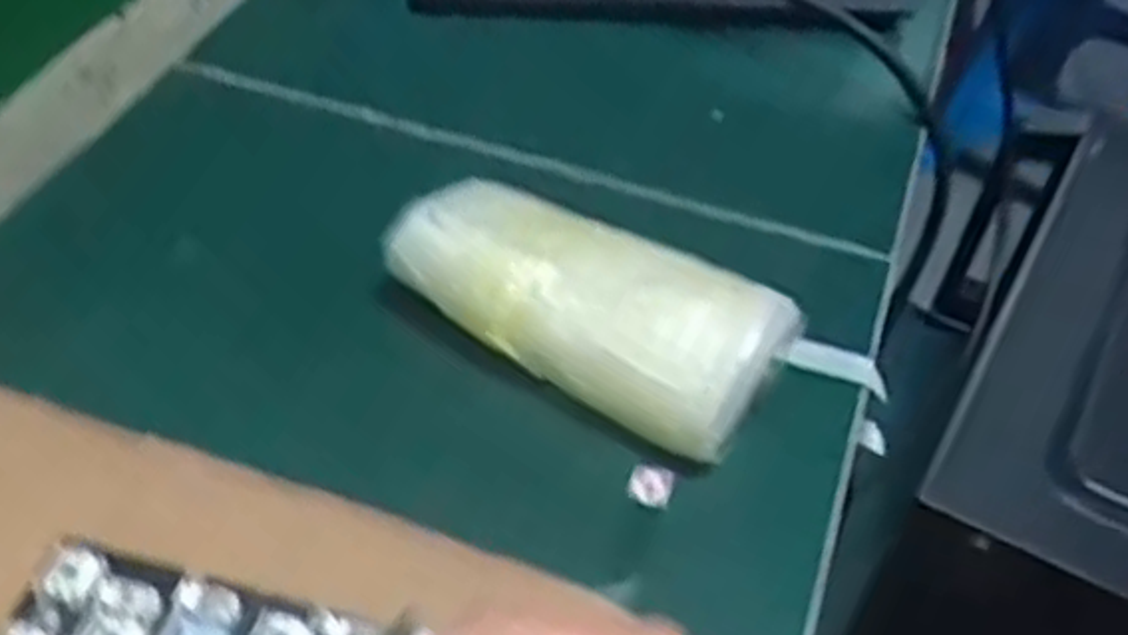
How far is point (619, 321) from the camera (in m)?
0.38
